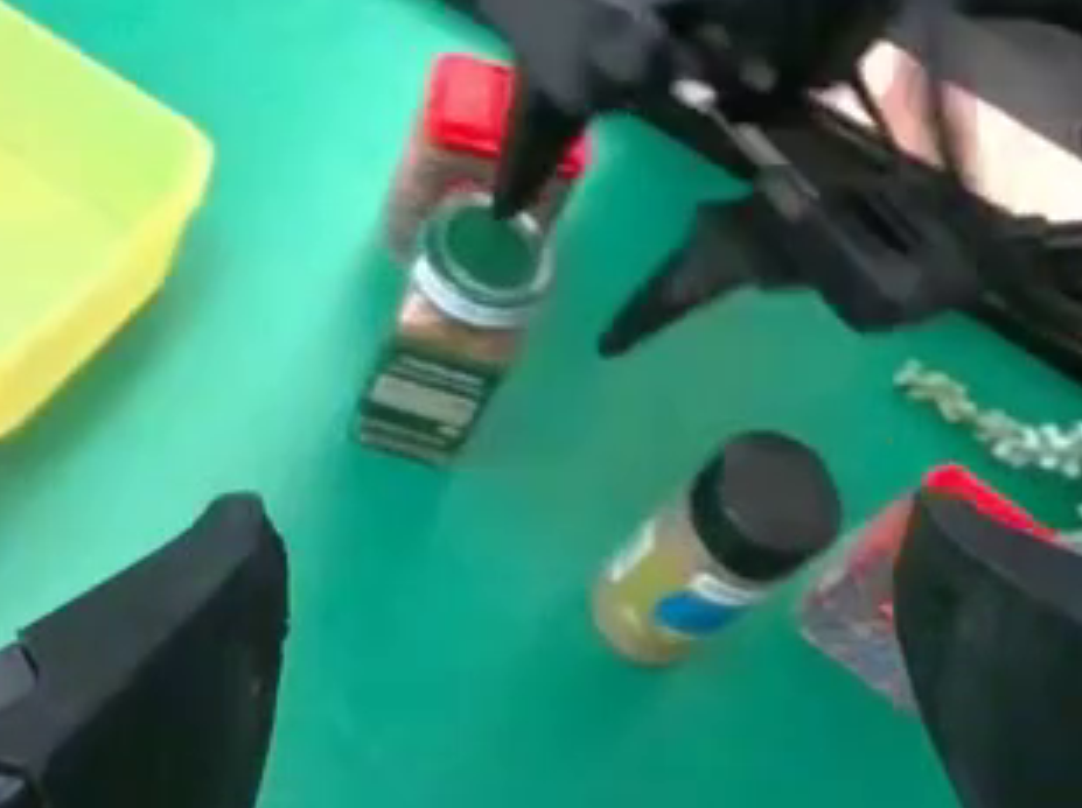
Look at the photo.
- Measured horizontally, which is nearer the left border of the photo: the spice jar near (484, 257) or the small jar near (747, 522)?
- the spice jar
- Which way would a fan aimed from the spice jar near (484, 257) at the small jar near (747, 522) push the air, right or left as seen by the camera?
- right
